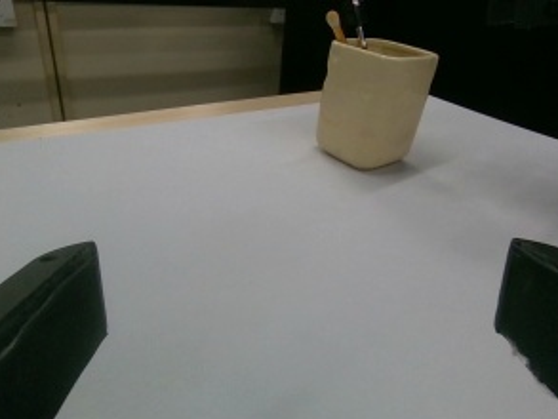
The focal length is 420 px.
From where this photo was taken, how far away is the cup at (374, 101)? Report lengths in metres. Close to 0.373 m.
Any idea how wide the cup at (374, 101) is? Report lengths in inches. That'd be about 3.9 in.
